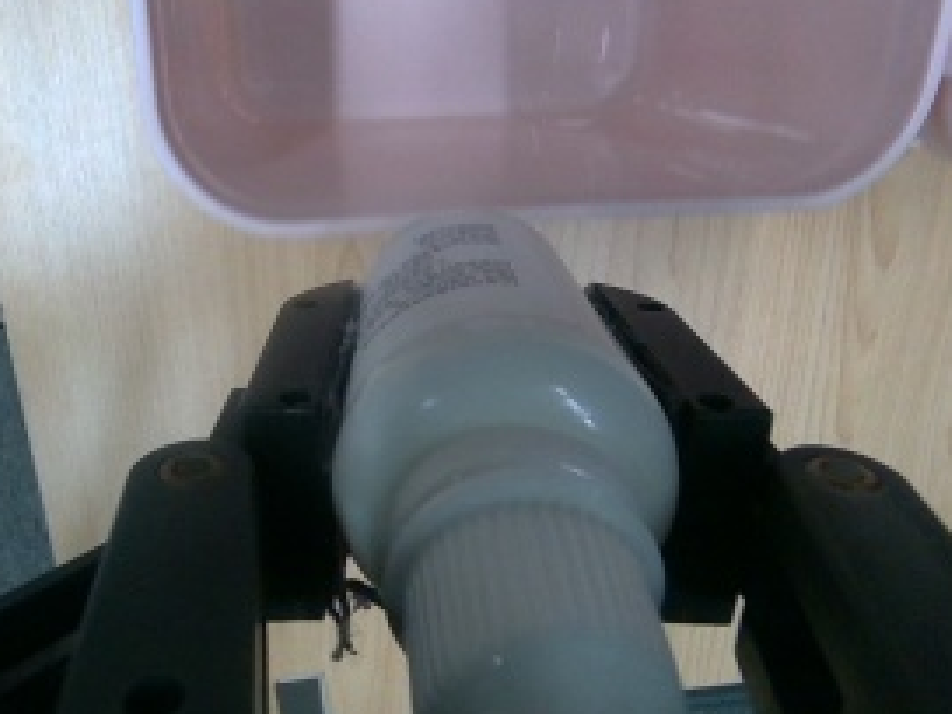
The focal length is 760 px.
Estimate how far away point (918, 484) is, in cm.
36.5
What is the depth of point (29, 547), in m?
0.997
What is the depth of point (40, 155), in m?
0.257
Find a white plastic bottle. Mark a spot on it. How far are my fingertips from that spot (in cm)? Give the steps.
Where the fingertips would meet: at (454, 358), depth ≈ 11.2 cm
White plastic bottle: at (505, 467), depth ≈ 6.3 cm
Ahead = object depth - fingertip depth = 6.3 - 11.2 = -4.9 cm
Right of the fingertips ≈ 0.0 cm
Down from the fingertips ≈ 0.6 cm
Total distance = √(ahead² + right² + down²) = √((-4.9)² + 0.0² + 0.6²) = 4.9 cm
